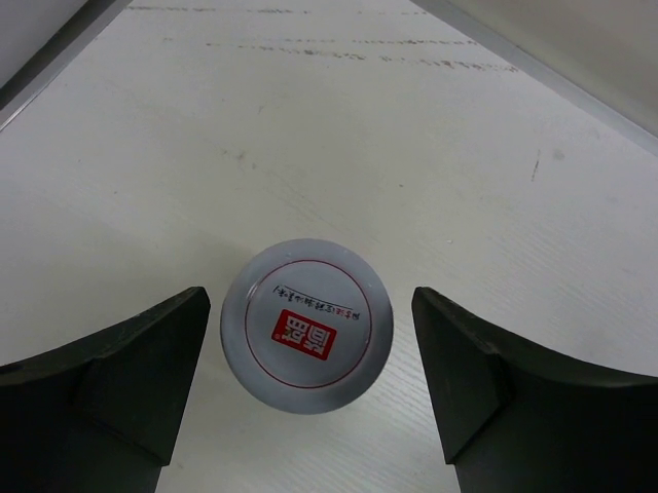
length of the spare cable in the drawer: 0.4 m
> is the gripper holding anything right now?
no, its jaws are open with a gap on either side of the round object.
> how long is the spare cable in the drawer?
the spare cable is 0.4 m long.
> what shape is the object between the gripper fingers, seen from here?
round, like a disc
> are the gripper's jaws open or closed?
the jaws are open.
> Range to the silver jar at pixel (x=306, y=325) in inches? Leave out the unit.
5.5
